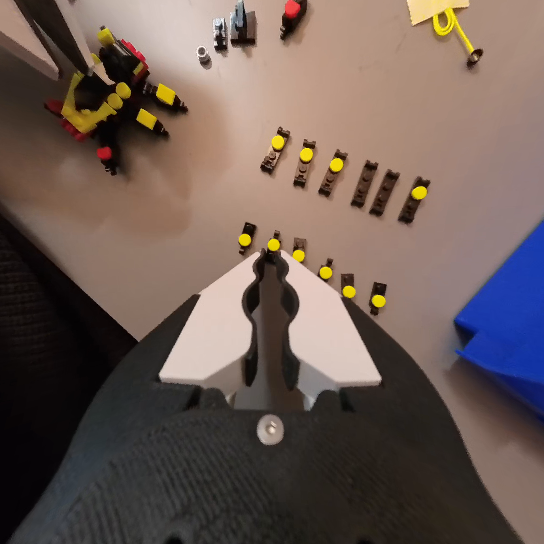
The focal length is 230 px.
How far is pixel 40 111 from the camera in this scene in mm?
159

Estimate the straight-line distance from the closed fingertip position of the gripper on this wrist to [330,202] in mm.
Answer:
51

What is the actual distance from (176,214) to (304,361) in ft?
0.45

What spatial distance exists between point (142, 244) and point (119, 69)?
103 mm

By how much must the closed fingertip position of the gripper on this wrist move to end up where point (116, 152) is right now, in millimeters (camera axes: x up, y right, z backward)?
(68, -107, -5)

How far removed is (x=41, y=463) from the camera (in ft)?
0.47

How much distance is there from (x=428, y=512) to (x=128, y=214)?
0.20 meters

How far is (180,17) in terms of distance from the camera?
0.15 m

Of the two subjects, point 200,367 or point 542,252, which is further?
point 542,252

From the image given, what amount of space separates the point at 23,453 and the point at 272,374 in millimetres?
154

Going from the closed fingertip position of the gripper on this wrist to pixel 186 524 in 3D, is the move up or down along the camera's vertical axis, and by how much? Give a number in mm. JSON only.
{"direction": "down", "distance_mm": 57}

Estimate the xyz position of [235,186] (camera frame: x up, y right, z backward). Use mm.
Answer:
(59, -25, -156)

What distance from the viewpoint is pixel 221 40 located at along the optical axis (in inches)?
5.70

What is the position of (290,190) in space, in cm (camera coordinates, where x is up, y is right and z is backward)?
(5.5, 1.3, -15.5)

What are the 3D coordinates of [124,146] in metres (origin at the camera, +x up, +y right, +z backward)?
(0.087, -0.102, -0.158)

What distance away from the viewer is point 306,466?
0.04 meters

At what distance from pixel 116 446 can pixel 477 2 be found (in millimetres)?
272

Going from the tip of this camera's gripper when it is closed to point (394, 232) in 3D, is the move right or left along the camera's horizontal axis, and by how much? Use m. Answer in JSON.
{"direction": "right", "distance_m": 0.082}

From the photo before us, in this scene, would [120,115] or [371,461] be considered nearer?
[371,461]

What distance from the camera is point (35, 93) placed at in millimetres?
158

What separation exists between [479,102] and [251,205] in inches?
6.19

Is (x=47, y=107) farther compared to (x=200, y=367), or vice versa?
(x=47, y=107)

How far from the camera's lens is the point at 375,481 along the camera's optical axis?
0.140ft

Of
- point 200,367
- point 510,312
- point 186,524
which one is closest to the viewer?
point 186,524

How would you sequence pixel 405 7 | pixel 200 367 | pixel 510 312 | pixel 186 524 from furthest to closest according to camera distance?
pixel 405 7
pixel 510 312
pixel 200 367
pixel 186 524

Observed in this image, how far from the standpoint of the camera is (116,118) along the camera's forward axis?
0.15 meters

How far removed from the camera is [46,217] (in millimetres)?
165
